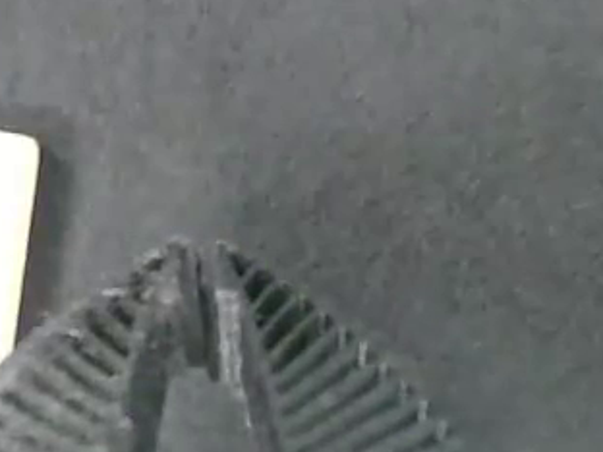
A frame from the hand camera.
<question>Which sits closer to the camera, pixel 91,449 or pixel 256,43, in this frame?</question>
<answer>Pixel 91,449</answer>
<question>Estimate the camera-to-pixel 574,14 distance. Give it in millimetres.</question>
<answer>Approximately 130 millimeters</answer>
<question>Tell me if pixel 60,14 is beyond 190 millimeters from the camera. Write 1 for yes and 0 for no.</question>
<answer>0</answer>
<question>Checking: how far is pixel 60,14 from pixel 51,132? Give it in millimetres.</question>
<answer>Approximately 17 millimeters</answer>
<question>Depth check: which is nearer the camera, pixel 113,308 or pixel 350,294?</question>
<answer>Pixel 113,308</answer>
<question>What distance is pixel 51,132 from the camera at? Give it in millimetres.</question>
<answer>Approximately 128 millimeters</answer>
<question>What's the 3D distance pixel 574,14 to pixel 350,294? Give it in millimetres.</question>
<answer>Approximately 54 millimeters</answer>
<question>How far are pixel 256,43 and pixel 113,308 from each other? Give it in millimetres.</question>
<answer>Approximately 44 millimeters</answer>
